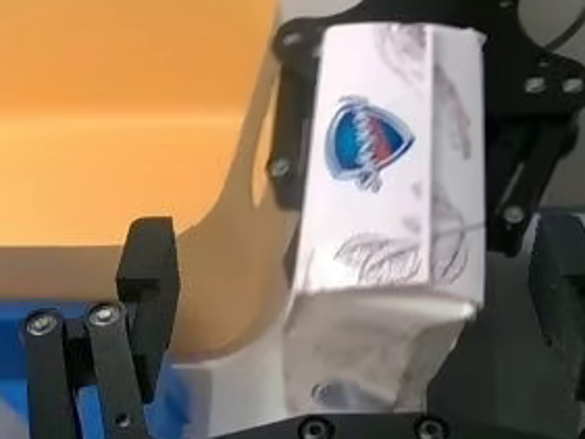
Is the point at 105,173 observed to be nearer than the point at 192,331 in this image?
No

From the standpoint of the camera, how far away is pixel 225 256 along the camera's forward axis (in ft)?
1.369

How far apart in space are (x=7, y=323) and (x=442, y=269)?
0.319 metres

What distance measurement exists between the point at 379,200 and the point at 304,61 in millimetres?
79

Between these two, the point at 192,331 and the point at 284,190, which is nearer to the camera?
the point at 284,190

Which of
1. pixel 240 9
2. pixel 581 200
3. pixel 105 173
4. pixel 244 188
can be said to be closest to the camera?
pixel 244 188

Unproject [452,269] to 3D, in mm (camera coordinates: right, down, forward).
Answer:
(30, 9, 152)

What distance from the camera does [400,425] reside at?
0.121 m

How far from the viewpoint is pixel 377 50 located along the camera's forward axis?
6.89 inches

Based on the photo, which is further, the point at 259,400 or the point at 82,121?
the point at 82,121

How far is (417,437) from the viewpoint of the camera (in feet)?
0.392

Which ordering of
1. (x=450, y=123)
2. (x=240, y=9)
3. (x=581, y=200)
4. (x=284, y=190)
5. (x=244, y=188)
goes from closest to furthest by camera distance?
(x=450, y=123), (x=284, y=190), (x=244, y=188), (x=240, y=9), (x=581, y=200)

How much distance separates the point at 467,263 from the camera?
0.508ft

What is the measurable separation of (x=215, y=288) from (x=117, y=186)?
7.40 inches

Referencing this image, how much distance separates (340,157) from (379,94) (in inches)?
0.62

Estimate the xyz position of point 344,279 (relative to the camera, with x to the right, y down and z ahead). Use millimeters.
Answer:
(10, 11, 152)

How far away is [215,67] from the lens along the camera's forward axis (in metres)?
0.577

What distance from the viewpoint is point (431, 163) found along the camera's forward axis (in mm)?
160

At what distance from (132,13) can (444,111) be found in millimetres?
424

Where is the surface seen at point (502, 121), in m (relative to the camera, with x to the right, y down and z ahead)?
(0.054, -0.025, 0.208)

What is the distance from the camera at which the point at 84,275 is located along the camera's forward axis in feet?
1.299

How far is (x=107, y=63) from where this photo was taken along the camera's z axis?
23.05 inches

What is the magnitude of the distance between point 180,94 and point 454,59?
44.8 cm
